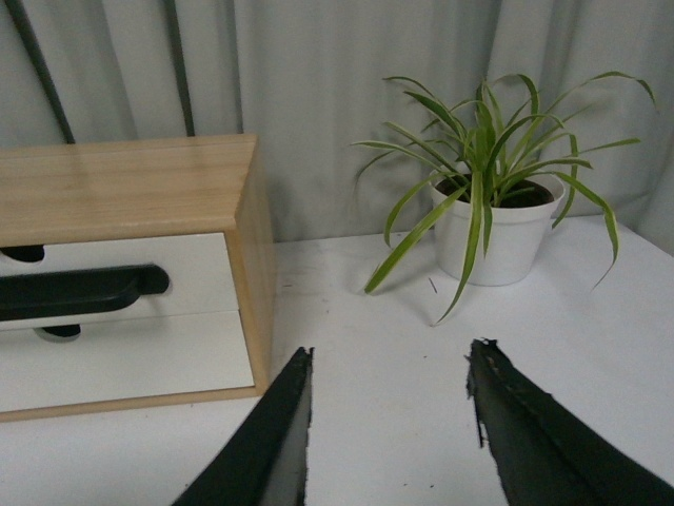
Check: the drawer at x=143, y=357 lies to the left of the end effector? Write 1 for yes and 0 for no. 1
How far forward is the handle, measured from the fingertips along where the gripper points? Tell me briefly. Close to 19.3 centimetres.
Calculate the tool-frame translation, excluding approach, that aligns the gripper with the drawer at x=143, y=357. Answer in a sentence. Move 19.4 centimetres to the left and 21.2 centimetres down.
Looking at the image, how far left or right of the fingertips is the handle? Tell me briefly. From here, 20.2 centimetres to the left.
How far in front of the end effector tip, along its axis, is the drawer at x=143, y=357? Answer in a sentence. The drawer at x=143, y=357 is 22.1 centimetres ahead.
